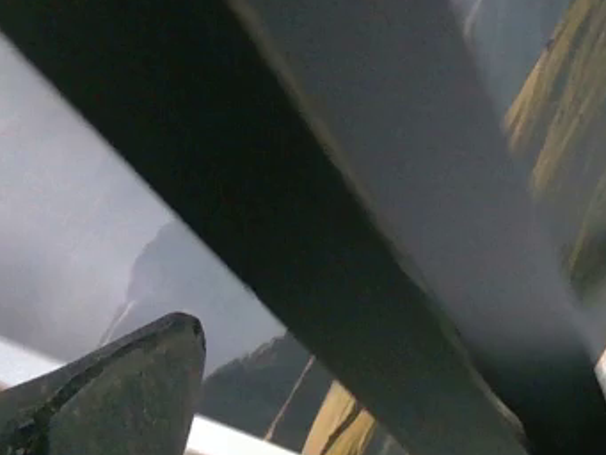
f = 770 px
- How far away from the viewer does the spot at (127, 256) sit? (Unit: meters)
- 0.255 m
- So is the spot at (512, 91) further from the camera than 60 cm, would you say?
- no
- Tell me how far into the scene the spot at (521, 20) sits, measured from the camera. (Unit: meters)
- 0.311 m
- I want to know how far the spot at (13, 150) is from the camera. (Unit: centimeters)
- 22.6 cm
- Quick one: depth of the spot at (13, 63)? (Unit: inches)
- 8.6 in
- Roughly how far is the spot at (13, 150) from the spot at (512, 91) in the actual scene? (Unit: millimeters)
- 197 mm
